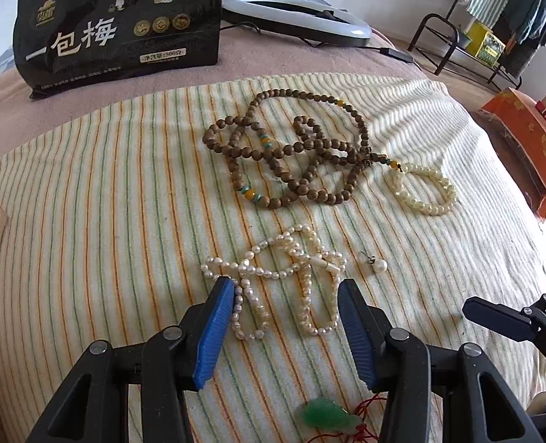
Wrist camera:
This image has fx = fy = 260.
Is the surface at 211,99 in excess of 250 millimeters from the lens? No.
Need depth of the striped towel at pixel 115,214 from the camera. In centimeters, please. That's 13.2 centimeters.
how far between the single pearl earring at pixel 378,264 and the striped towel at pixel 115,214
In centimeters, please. About 15.6 centimeters.
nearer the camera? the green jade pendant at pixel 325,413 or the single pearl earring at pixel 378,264 The green jade pendant is in front.
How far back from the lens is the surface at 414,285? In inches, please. It's about 5.6 inches away.
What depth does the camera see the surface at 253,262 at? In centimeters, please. Roughly 13.3 centimeters from the viewpoint.
